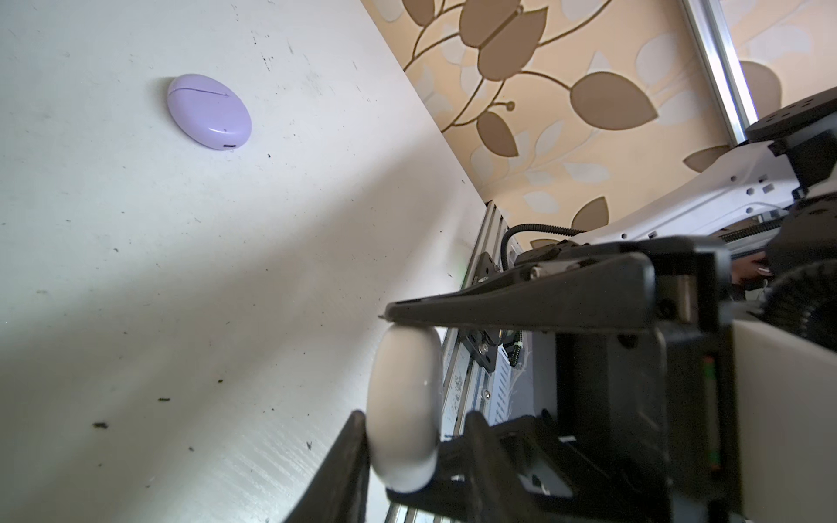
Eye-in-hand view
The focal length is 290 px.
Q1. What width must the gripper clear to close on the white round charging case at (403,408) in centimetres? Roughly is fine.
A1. Approx. 2 centimetres.

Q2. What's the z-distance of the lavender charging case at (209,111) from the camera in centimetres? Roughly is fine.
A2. Approx. 20 centimetres.

